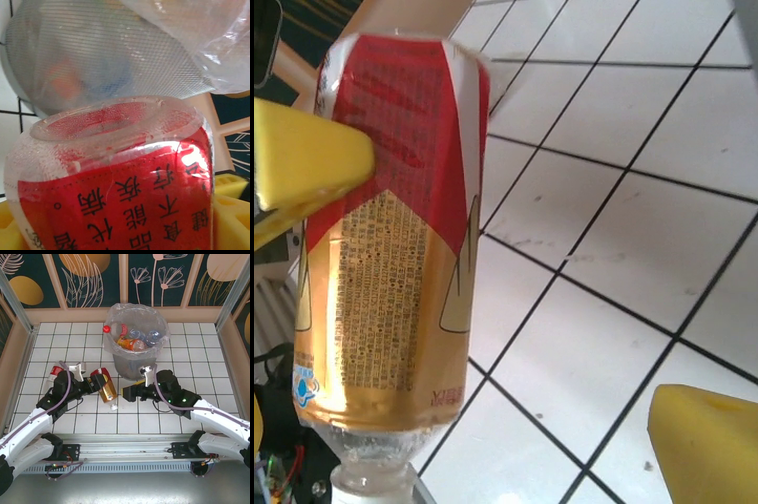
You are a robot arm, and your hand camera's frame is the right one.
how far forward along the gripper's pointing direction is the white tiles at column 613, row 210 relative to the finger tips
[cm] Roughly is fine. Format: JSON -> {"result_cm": 24}
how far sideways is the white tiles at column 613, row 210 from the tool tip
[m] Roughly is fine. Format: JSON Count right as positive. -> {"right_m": 0.13}
